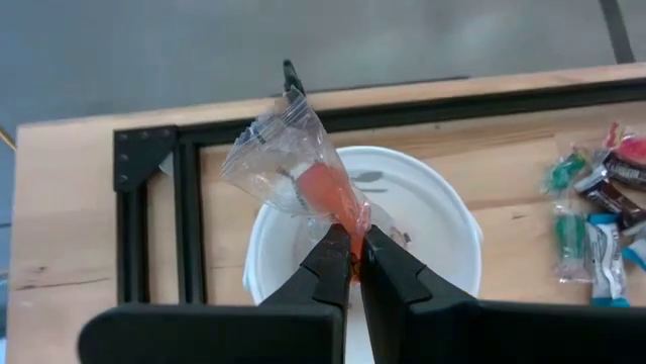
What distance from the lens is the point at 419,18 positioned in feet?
4.343

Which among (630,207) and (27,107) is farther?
(27,107)

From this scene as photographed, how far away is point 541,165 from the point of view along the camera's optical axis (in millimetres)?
338

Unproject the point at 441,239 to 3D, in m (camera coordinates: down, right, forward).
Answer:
(0.040, 0.087, 0.244)

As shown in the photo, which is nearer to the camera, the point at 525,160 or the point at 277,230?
the point at 277,230

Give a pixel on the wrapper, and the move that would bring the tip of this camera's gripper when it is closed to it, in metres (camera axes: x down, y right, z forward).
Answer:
[273,147], offset (-0.033, -0.029, 0.007)

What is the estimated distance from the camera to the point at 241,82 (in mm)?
1234

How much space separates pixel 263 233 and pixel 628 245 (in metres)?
0.362

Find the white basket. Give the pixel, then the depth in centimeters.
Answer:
(424, 202), 25.0 centimeters

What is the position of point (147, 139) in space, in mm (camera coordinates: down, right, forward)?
(-44, -170, 311)

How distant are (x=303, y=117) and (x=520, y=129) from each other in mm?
315

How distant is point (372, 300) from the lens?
0.265 ft

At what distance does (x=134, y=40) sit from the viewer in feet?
4.122

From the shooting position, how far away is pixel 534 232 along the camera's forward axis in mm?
327

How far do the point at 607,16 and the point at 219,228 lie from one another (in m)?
1.806

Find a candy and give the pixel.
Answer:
(302, 166)

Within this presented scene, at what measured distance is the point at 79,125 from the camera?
0.334 m

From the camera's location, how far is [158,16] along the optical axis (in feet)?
4.191

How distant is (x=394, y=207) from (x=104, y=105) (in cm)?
131.7

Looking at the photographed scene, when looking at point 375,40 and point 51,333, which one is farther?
point 375,40
